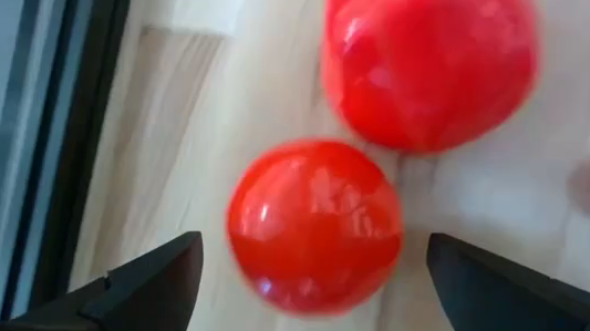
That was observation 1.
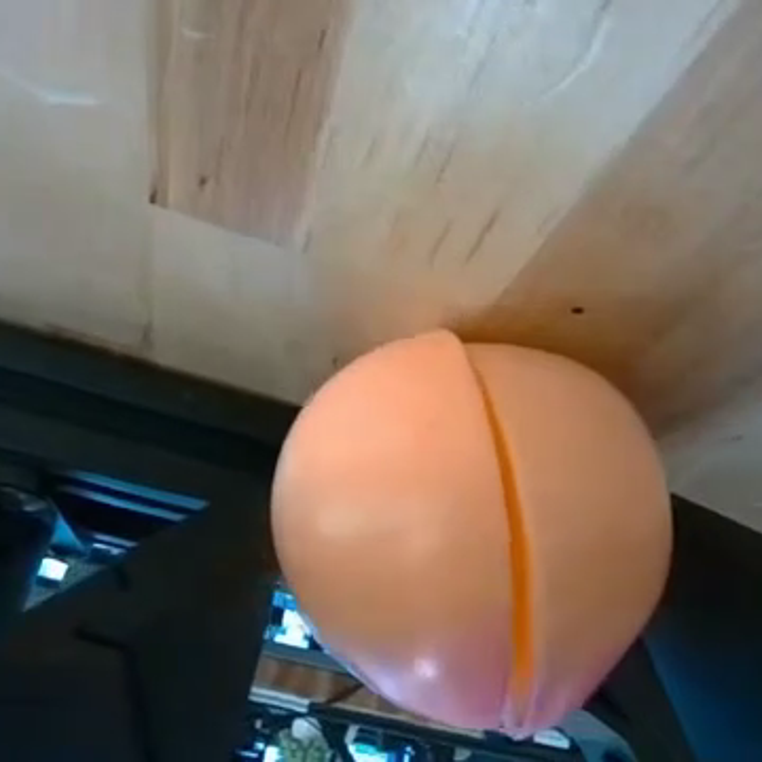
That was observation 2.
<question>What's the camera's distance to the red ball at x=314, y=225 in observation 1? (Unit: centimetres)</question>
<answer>9.7</answer>
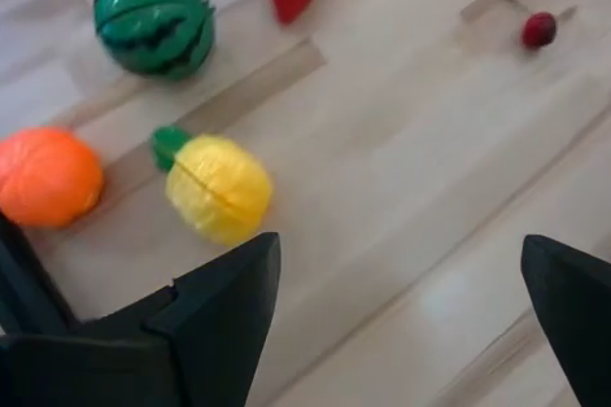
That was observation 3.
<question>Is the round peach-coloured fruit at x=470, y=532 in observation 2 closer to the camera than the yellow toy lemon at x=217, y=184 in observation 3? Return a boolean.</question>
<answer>True</answer>
